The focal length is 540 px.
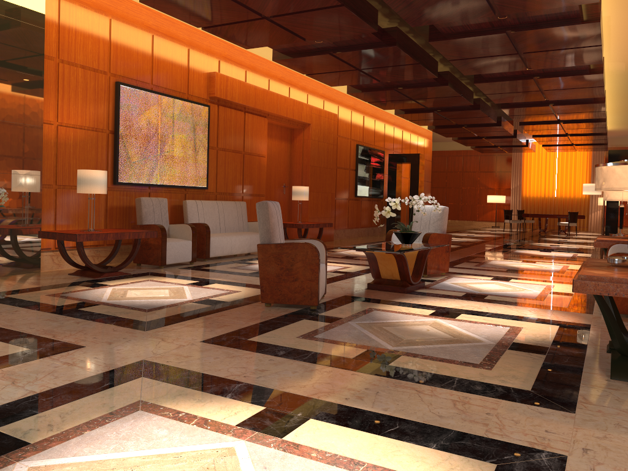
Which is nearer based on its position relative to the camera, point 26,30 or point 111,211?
point 26,30

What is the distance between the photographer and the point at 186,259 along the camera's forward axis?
776 centimetres

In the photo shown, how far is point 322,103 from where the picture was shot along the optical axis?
1310 cm

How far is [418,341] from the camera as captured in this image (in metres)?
3.84

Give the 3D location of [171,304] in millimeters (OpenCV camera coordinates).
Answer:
(-1294, 823, 4931)

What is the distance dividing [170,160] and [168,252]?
1832mm

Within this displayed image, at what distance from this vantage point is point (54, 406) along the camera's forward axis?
2.48 metres

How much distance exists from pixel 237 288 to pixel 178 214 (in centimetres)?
336

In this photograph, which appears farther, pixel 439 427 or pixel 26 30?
pixel 26 30

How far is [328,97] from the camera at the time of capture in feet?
44.0

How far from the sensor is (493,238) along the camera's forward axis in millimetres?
16864

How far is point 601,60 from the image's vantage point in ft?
27.5

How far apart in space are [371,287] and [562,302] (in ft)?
6.51

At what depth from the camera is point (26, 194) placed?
6503mm

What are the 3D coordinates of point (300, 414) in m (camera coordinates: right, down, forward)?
(-0.06, 0.91, 2.47)

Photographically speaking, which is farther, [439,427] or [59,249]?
[59,249]

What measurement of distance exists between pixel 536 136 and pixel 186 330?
16.4 meters

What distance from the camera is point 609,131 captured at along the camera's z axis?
72.7 feet

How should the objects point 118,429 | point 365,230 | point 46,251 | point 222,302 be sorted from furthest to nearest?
point 365,230, point 46,251, point 222,302, point 118,429

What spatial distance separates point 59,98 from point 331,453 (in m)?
6.31

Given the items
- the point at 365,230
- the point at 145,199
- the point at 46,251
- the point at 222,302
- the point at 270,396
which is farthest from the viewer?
the point at 365,230

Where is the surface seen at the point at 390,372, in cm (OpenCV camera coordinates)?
(44, 91, 312)

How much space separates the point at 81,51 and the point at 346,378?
6091 mm
